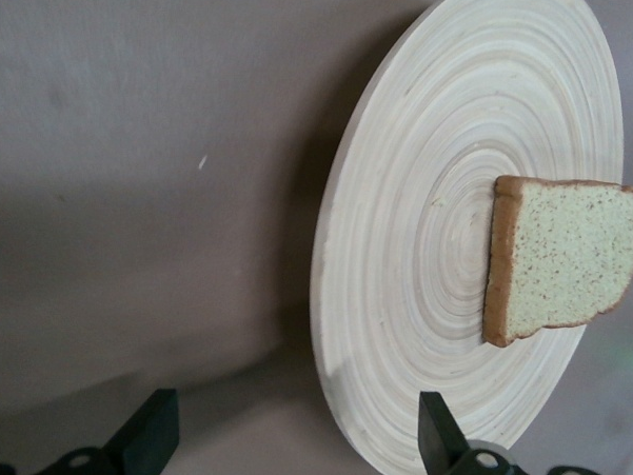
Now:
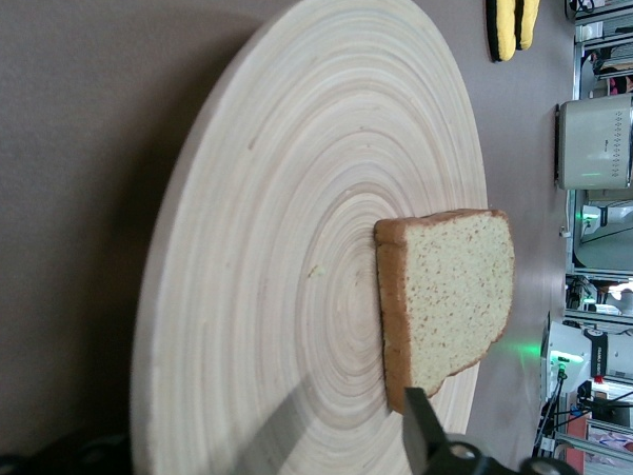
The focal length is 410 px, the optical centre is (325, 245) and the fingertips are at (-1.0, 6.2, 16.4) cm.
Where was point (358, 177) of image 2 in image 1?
[487, 134]
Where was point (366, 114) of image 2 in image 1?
[502, 80]
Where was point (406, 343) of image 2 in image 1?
[506, 283]
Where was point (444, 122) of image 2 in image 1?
[584, 95]
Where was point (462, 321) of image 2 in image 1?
[568, 282]
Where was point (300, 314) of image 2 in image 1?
[421, 230]
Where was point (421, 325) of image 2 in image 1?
[524, 272]
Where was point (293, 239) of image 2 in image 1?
[429, 170]
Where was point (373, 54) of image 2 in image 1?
[516, 28]
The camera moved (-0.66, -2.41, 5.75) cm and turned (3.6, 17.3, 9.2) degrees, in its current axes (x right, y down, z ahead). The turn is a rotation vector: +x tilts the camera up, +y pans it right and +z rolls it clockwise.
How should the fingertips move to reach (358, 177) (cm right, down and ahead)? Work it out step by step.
In image 1: (487, 134)
Lens distortion: small
Corrected for the turn = (487, 134) rotated by (-3.6, -17.3, -9.2) degrees = (339, 154)
Parallax in y = 154 − 177 = -23 px
Pixels from centre = 154 − 245 = -91 px
Depth = (focal length × move down − pixels from centre × move ahead) ÷ parallax = (410 × (-2.41) − (-91) × 5.75) ÷ (-23) = (-988.1 − (-523.25)) ÷ (-23) = -464.85 ÷ (-23) = 20.2 cm
Right of the camera = (x − centre x) × depth ÷ focal length = (358 − 325) × 20.2 ÷ 410 = 1.6 cm
Down from the camera = (y − centre y) × depth ÷ focal length = (177 − 245) × 20.2 ÷ 410 = -3.4 cm
From the fingertips = (right, down, depth) − fingertips = (1.6, -3.4, 20.2) − (-1.0, 6.2, 16.4) = (2.6, -9.6, 3.8) cm
Between the fingers? no
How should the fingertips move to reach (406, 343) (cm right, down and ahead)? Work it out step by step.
In image 1: (506, 283)
Lens distortion: small
Corrected for the turn = (506, 283) rotated by (-3.6, -17.3, -9.2) degrees = (378, 287)
Parallax in y = 287 − 343 = -56 px
Pixels from centre = 287 − 245 = 42 px
Depth = (focal length × move down − pixels from centre × move ahead) ÷ parallax = (410 × (-2.41) − 42 × 5.75) ÷ (-56) = (-988.1 − 241.5) ÷ (-56) = -1229.6 ÷ (-56) = 22.0 cm
Right of the camera = (x − centre x) × depth ÷ focal length = (406 − 325) × 22.0 ÷ 410 = 4.3 cm
Down from the camera = (y − centre y) × depth ÷ focal length = (343 − 245) × 22.0 ÷ 410 = 5.3 cm
From the fingertips = (right, down, depth) − fingertips = (4.3, 5.3, 22.0) − (-1.0, 6.2, 16.4) = (5.3, -0.9, 5.6) cm
Between the fingers? no
